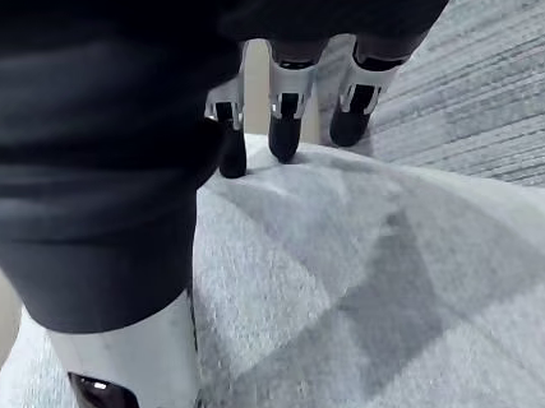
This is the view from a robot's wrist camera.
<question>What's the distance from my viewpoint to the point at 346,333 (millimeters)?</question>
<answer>approx. 114 mm</answer>
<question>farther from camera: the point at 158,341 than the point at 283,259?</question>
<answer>no</answer>
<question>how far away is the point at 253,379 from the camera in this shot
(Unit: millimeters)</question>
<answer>approx. 106 mm</answer>
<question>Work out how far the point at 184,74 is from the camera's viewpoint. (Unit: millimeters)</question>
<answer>approx. 45 mm</answer>
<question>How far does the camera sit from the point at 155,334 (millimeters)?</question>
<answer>approx. 58 mm</answer>
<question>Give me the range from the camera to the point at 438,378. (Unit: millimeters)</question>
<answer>approx. 105 mm</answer>
